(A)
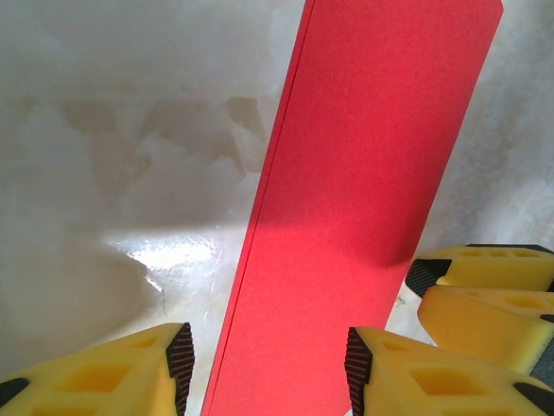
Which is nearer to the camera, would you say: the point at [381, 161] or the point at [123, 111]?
The point at [123, 111].
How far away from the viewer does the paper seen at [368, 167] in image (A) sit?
About 13.4 centimeters.
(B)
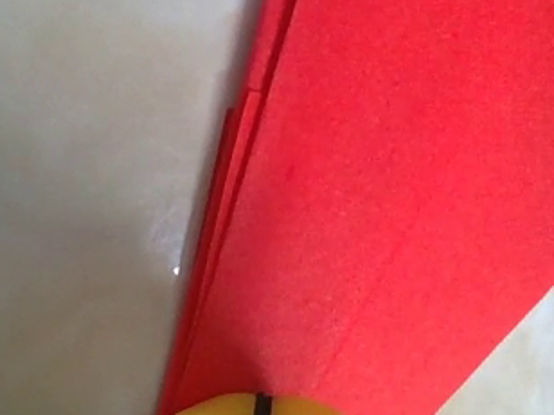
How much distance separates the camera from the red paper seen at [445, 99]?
About 9.6 centimeters.
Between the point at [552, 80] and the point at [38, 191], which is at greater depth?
The point at [552, 80].
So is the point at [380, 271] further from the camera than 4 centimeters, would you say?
Yes.
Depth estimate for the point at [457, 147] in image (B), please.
About 10.0 centimeters.
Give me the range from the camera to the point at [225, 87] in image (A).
About 8.9 centimeters.
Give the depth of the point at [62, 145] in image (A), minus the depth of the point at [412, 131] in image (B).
-2.3 centimeters.
